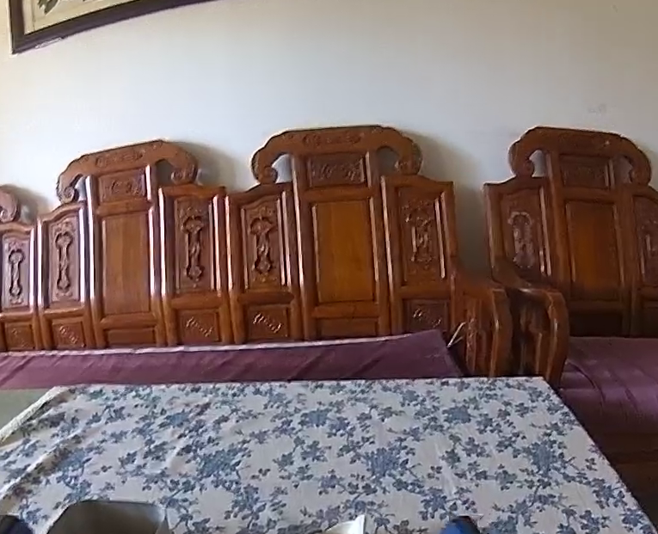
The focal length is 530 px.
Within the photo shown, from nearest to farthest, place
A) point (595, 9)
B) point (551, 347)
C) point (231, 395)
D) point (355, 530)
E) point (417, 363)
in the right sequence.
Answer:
point (355, 530)
point (231, 395)
point (551, 347)
point (417, 363)
point (595, 9)

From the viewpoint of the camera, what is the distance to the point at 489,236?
1.607m

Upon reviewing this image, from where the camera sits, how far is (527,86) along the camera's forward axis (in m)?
1.602

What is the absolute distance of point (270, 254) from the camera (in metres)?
1.640

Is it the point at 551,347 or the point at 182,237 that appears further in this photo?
the point at 182,237

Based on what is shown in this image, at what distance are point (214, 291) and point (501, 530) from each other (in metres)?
1.276

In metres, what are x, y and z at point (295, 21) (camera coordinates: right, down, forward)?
(-0.077, -0.818, 1.625)

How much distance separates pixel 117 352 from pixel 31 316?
42.8 centimetres

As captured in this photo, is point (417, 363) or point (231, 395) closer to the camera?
point (231, 395)

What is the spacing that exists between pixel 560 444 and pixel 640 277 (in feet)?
3.625

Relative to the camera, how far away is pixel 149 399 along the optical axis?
914 mm

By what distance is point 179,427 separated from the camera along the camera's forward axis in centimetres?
80.0

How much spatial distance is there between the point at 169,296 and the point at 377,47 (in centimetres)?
105.7

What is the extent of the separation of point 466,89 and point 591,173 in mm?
474

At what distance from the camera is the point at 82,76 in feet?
5.522

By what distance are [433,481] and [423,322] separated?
0.980 metres

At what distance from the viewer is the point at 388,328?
1594 millimetres

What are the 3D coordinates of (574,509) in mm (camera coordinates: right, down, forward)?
(308, 268, 541)

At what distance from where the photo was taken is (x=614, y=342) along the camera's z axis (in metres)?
1.430

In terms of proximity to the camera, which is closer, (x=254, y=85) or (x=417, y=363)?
(x=417, y=363)

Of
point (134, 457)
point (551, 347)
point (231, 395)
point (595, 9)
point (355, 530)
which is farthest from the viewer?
point (595, 9)

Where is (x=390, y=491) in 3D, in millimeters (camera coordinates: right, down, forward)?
(81, 269, 606)

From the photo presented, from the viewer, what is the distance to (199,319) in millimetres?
1642
